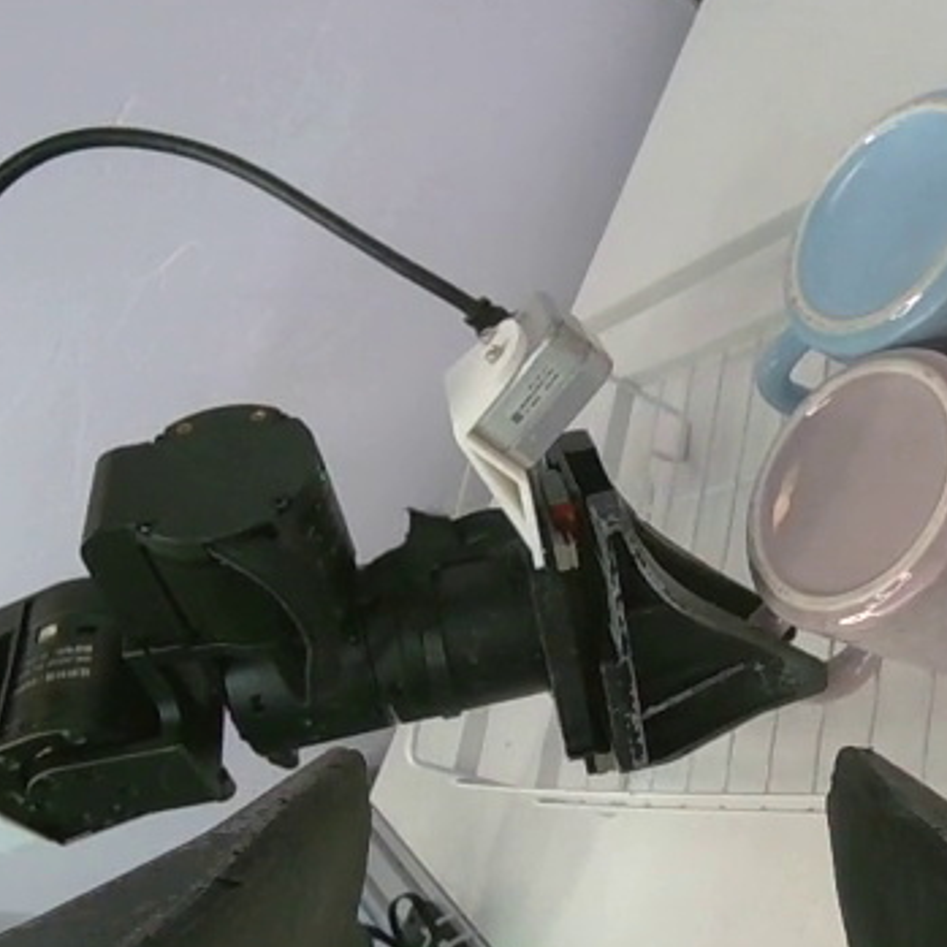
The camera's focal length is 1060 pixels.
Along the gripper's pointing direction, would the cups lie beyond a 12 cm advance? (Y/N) Y
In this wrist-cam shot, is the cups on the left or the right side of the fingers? Right
